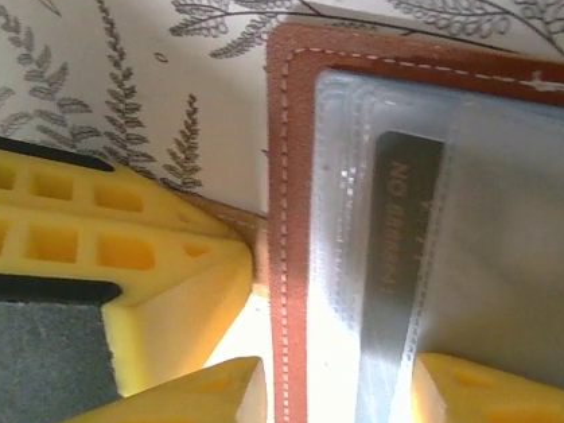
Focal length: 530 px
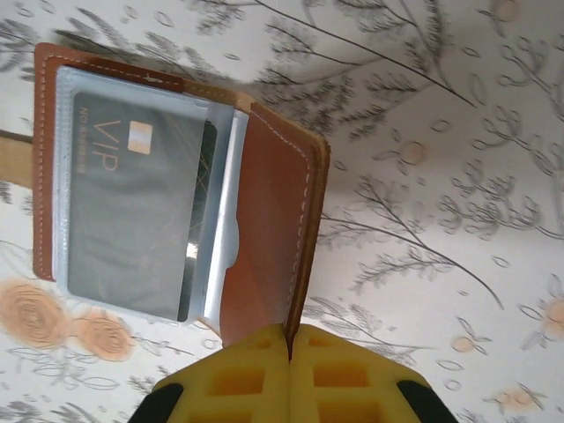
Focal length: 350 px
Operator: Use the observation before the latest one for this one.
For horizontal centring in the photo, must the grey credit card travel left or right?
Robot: left
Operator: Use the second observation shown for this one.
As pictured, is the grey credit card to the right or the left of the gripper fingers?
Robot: left
